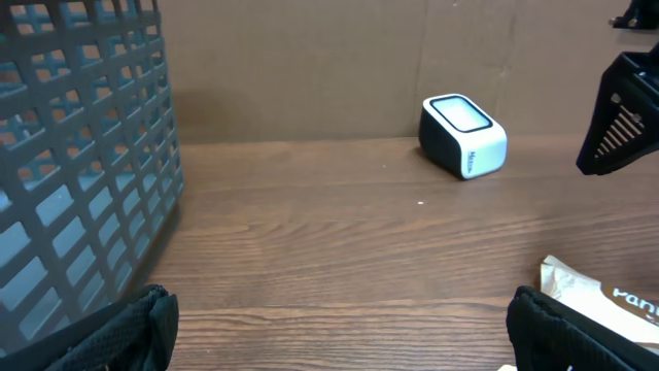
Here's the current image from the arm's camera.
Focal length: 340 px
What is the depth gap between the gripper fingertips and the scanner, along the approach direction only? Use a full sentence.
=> Ignoring sideways offset, the scanner is ahead of the fingertips along the approach axis by 37.7 cm.
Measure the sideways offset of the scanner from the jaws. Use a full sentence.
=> The side-to-side move that centers the gripper on the scanner is 18.5 cm right.
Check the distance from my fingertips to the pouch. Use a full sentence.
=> From the fingertips, the distance to the pouch comes to 27.8 cm.
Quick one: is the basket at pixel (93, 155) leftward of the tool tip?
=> yes
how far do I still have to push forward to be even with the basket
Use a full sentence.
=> The gripper's remaining advance to be level with the basket is 13.3 cm.
